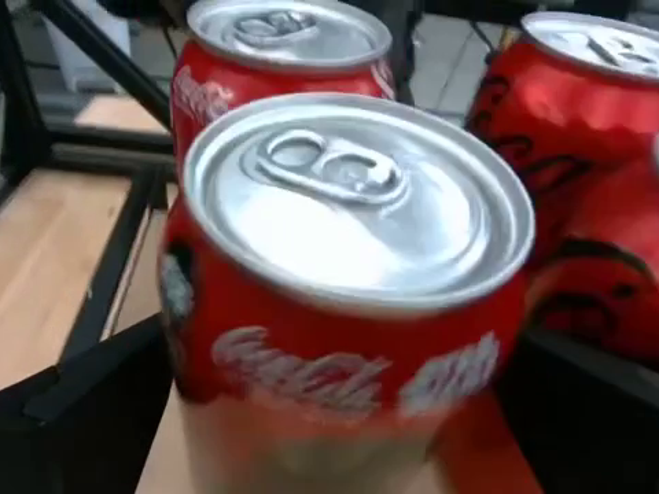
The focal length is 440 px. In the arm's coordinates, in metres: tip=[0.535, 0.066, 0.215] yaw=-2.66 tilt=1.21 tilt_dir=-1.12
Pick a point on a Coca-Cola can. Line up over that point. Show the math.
Coca-Cola can: pixel (346, 244)
Going straight down, the gripper lands at: (333, 323)
Gap right in the picture ≈ -0.006 m (as if seen from straight overhead; perspective puts the point's pixel right of the landing spot)
Gap up in the picture ≈ -0.020 m (as if seen from straight overhead; perspective puts the point's pixel above the landing spot)
Picture right, in the arm's axes = (cos(yaw), sin(yaw)) = (cos(-2.66), sin(-2.66)) = (-0.886, -0.463)
Picture up, in the arm's axes = (-sin(yaw), cos(yaw)) = (0.463, -0.886)
Move = gap right × picture right + gap up × picture up = -0.006 × (-0.886, -0.463) + (-0.020) × (0.463, -0.886) = (-0.004, 0.020) m
Target = tip + move = (0.535, 0.066) + (-0.004, 0.020) = (0.531, 0.086) m
Distance to move = √((-0.004)² + 0.020²) = 0.02040 m
Lined up before moving (within 0.02 m)? 0.02040 ≥ 0.02, so no
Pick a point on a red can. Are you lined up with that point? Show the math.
Red can: pixel (597, 81)
Going straight down, the gripper lands at: (333, 323)
Gap right in the picture ≈ 0.068 m
Gap up in the picture ≈ 0.049 m
Picture right, in the arm's axes = (cos(yaw), sin(yaw)) = (cos(-2.66), sin(-2.66)) = (-0.886, -0.463)
Picture up, in the arm's axes = (-sin(yaw), cos(yaw)) = (0.463, -0.886)
Move = gap right × picture right + gap up × picture up = 0.068 × (-0.886, -0.463) + 0.049 × (0.463, -0.886) = (-0.038, -0.075) m
Target = tip + move = (0.535, 0.066) + (-0.038, -0.075) = (0.497, -0.009) m
Distance to move = √((-0.038)² + (-0.075)²) = 0.084 m
Lined up (within 0.02 m)? 0.084 ≥ 0.02, so no
